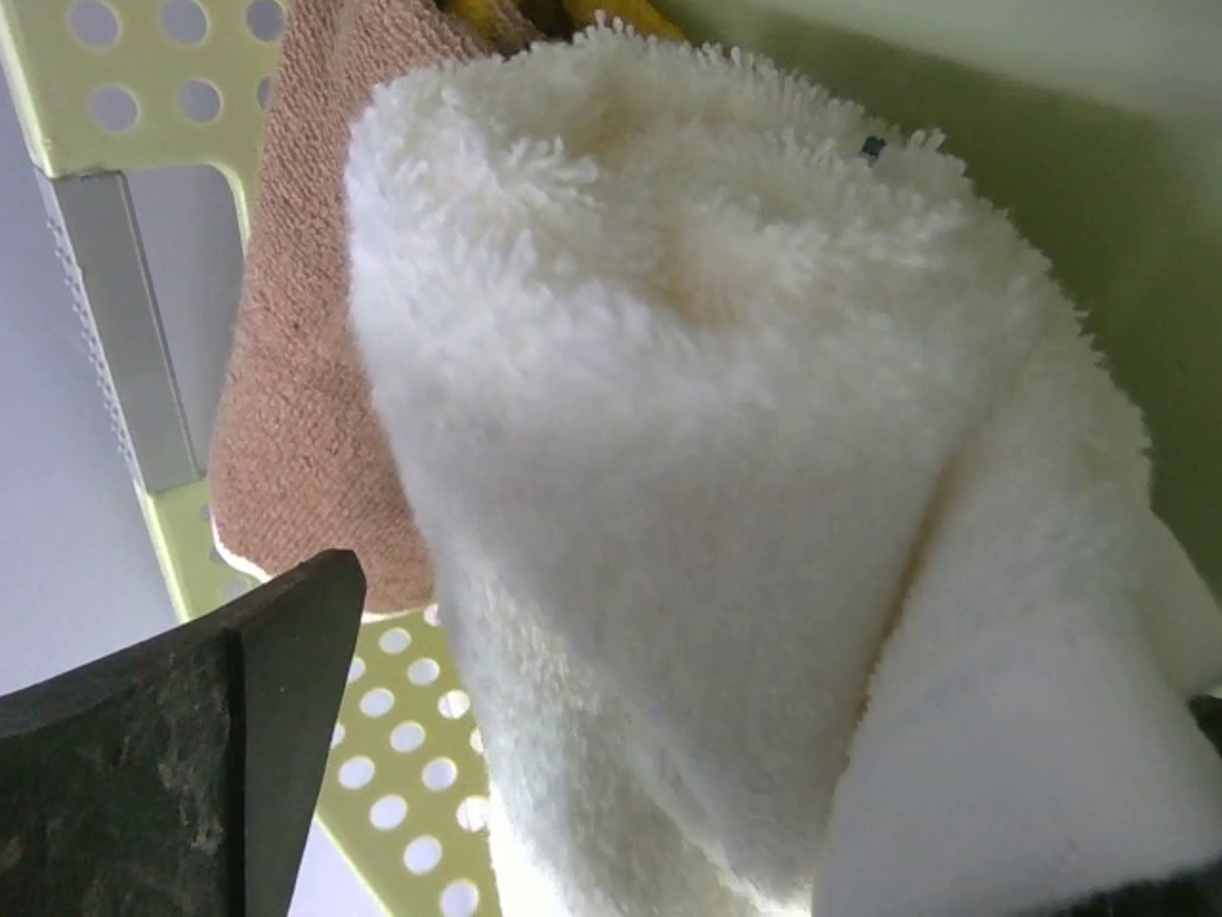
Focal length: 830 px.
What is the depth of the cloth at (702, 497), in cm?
8.8
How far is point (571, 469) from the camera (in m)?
0.085
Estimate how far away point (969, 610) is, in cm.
6.9
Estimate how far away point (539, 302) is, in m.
0.081
